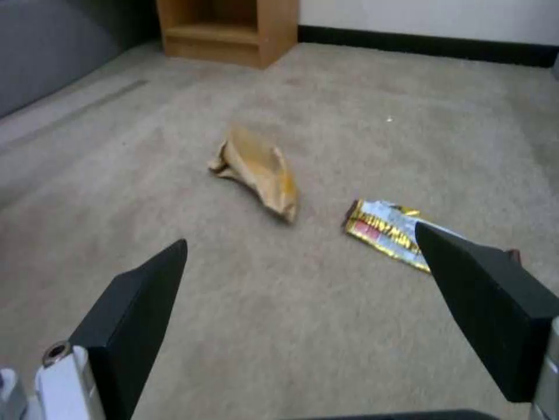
> Please compute the straight-line distance between the spot at column 64, row 325 and the spot at column 110, row 220. Use centimetres. Just the number.
14.2
> The spot at column 318, row 353 is further than the spot at column 519, row 387 by how much? Use centimetres. Just the number.
20.1
> For this image, determine the depth of the spot at column 64, row 325. Use centimetres. Just the number.
30.3
> How far is the spot at column 318, row 353 located from the tan wrapper seen at column 256, row 172? Use centimetres. Just the number.
22.6
> Which is the more faraway one, the spot at column 45, row 56 or the tan wrapper seen at column 256, row 172?
spot at column 45, row 56
> What's the distance to the spot at column 234, row 23 from the camera position? Use centimetres. Just the number.
106.4
